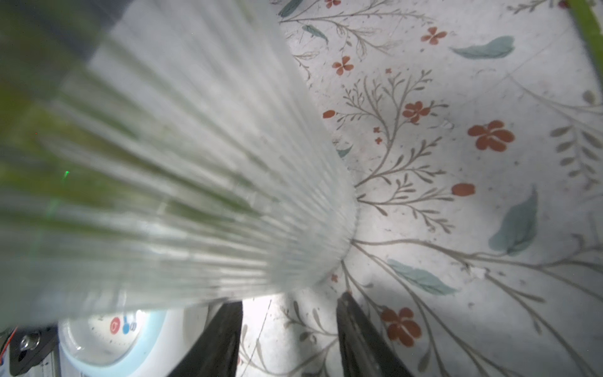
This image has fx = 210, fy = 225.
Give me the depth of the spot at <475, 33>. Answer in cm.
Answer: The spot at <475, 33> sits about 12.0 centimeters away.
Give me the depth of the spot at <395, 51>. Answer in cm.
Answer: The spot at <395, 51> sits about 13.5 centimeters away.
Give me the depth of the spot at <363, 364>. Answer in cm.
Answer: The spot at <363, 364> sits about 7.1 centimeters away.
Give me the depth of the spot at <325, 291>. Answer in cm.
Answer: The spot at <325, 291> sits about 11.1 centimeters away.
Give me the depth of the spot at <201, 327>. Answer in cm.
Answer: The spot at <201, 327> sits about 11.9 centimeters away.
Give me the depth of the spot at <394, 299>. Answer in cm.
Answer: The spot at <394, 299> sits about 9.9 centimeters away.
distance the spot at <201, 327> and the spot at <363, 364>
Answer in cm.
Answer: approx 9.1 centimeters
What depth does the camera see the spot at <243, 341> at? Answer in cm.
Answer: Maybe 11.9 centimeters.
